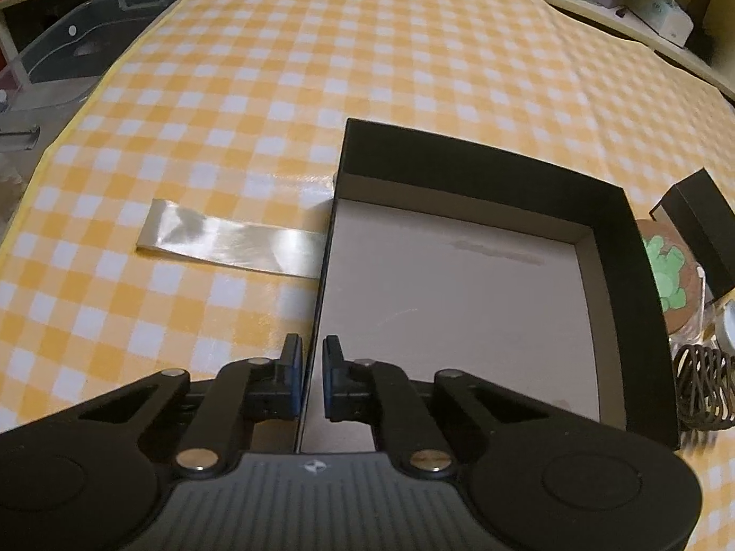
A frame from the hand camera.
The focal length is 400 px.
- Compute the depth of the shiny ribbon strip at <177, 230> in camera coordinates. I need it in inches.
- about 9.3 inches
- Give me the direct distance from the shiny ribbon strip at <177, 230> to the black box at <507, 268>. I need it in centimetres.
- about 21.6 centimetres
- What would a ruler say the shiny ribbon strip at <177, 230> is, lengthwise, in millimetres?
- about 114 millimetres
